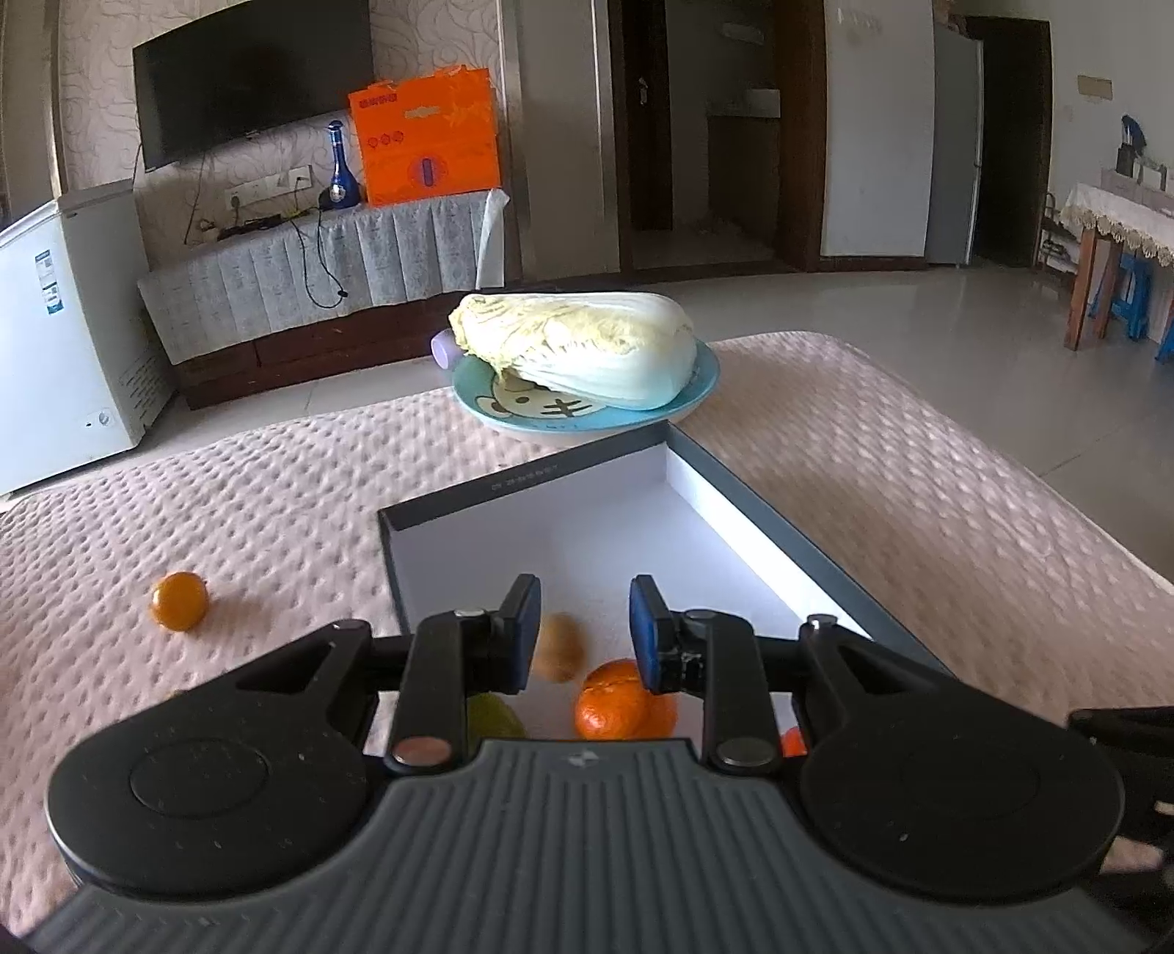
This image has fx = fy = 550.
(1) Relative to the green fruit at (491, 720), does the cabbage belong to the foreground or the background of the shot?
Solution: The background
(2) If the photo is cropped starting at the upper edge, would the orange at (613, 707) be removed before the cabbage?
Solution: No
